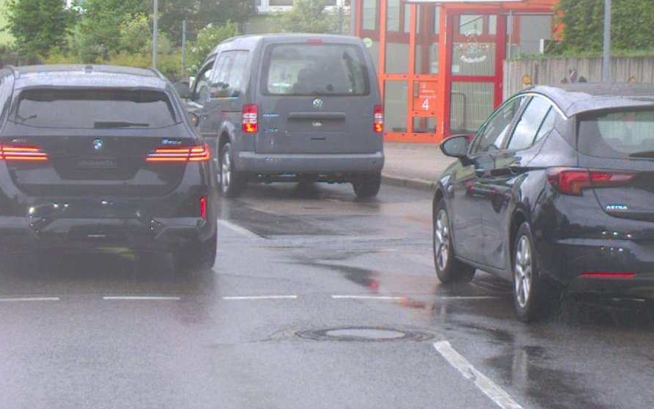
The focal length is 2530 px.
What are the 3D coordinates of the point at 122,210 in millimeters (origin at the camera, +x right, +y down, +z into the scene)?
(-1391, 40, 17161)

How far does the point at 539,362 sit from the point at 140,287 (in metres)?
3.85

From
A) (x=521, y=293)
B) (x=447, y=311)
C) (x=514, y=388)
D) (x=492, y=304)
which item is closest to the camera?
(x=514, y=388)

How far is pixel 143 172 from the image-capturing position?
17.3m

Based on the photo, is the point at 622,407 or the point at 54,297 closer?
the point at 622,407

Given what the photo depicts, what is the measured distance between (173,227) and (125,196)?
0.39 meters

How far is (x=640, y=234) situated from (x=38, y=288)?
4601mm

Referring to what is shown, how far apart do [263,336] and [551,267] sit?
190cm

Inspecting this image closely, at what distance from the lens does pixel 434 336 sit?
46.9 feet

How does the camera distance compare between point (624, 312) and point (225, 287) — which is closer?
point (624, 312)

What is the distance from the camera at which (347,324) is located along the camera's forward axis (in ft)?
48.6

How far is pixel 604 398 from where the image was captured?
1442 cm

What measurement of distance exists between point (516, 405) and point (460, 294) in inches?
211

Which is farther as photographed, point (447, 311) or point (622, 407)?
point (447, 311)

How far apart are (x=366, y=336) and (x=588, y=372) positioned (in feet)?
4.23

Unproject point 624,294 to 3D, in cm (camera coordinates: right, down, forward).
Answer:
(169, 51, 1439)

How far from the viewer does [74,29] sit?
185ft

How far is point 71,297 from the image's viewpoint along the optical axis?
1693 cm

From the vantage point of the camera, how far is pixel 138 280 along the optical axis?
17.3m

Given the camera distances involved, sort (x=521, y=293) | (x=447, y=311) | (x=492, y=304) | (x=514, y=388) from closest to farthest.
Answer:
(x=514, y=388)
(x=521, y=293)
(x=447, y=311)
(x=492, y=304)

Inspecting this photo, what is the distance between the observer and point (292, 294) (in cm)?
1675

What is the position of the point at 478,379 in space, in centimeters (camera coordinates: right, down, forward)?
(75, 85, 1252)

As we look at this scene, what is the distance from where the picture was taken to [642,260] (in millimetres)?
14377
